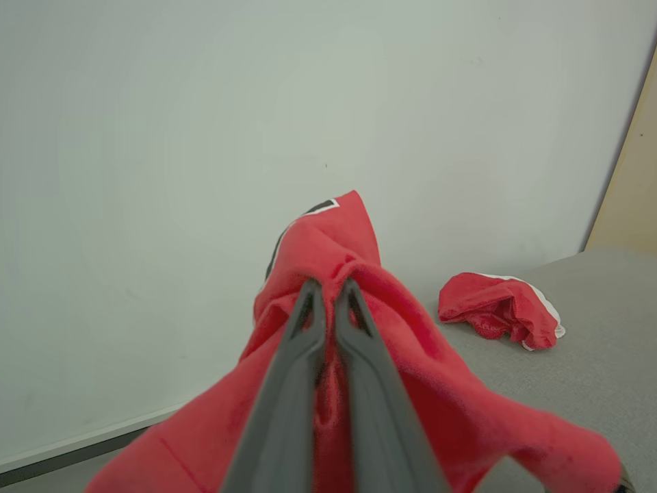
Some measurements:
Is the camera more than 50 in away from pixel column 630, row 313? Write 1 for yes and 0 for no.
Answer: 0
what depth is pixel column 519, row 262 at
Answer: It's roughly 136.1 cm from the lens.
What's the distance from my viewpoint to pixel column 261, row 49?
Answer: Approximately 60.7 cm.
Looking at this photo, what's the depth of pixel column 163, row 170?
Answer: About 58.6 cm from the camera.
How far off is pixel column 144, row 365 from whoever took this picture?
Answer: Around 67.9 cm.
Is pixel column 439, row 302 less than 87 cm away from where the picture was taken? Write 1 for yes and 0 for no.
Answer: 1
